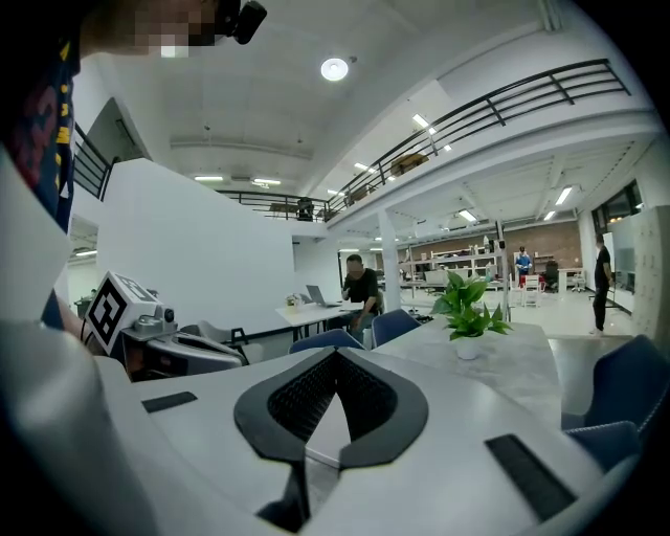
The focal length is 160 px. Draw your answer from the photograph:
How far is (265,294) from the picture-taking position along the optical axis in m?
2.829

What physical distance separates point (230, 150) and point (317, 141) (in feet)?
10.618

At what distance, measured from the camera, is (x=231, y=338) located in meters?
1.323

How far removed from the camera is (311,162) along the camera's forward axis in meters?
5.754

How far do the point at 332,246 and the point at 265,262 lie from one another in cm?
398.8

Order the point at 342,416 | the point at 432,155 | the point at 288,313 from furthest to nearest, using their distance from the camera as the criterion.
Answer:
the point at 432,155
the point at 288,313
the point at 342,416

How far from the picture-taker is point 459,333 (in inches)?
17.21

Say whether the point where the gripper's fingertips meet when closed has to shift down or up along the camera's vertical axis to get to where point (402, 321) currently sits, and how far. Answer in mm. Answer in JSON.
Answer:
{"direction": "down", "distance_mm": 271}

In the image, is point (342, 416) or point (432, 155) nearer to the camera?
point (342, 416)

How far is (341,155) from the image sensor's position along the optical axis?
4.415 m

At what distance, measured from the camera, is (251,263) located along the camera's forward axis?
8.769ft

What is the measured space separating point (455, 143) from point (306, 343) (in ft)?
11.538

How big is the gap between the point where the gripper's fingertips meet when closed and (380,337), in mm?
799

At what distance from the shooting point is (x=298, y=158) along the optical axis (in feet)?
18.257

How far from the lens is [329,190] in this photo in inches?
283.83

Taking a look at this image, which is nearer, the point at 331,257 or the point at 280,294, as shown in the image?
the point at 280,294

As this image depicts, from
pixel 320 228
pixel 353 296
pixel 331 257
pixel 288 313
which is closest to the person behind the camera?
pixel 288 313

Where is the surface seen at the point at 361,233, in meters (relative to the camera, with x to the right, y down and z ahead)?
(0.968, -1.327, 5.747)

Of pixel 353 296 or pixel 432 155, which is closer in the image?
pixel 353 296

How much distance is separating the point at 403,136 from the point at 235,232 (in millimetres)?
5622

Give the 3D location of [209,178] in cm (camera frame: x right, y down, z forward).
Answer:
(-517.8, -375.4, 492.7)

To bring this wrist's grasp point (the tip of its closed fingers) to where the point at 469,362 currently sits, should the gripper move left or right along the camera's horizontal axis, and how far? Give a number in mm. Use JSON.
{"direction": "right", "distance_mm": 472}

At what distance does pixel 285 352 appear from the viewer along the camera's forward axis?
87.66 inches

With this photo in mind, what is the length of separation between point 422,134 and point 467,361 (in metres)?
3.868

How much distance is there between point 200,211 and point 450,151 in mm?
4124

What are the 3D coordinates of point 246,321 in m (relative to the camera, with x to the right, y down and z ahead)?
(-1.612, 0.948, 2.555)

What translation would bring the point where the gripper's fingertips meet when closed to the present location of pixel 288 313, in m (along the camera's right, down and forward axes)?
(-0.462, 0.384, 1.392)
